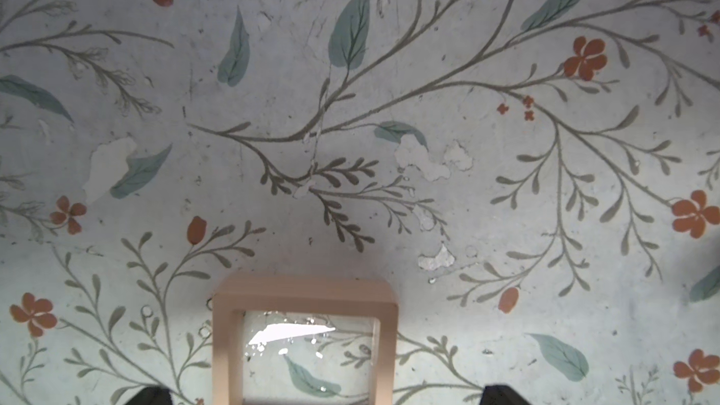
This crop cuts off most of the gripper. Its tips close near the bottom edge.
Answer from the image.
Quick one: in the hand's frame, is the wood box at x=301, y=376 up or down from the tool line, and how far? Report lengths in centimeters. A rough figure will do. 4 centimeters down
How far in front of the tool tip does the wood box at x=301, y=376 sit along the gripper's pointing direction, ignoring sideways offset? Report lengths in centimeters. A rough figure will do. Approx. 4 centimeters
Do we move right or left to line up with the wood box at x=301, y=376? Left
